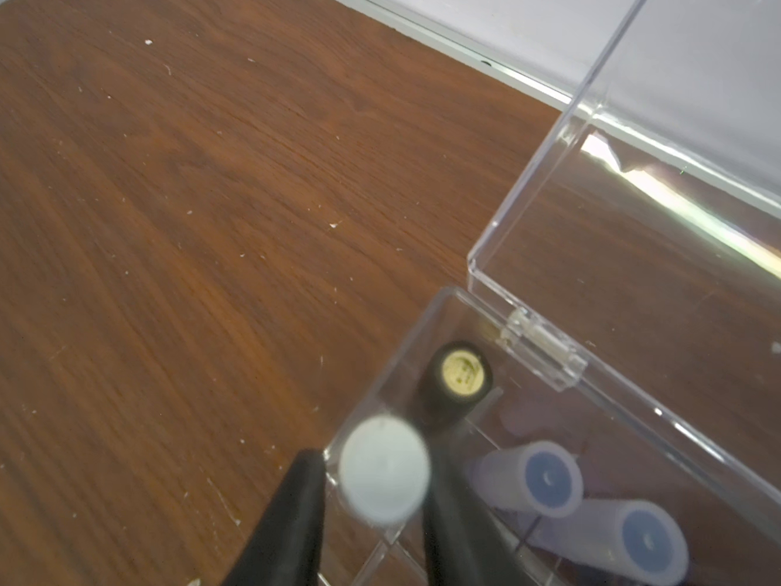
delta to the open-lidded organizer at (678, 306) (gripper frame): Right: 0.183 metres / down: 0.042 metres / forward: 0.125 metres.
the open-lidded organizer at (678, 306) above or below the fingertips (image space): Above.
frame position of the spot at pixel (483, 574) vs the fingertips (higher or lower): Lower.
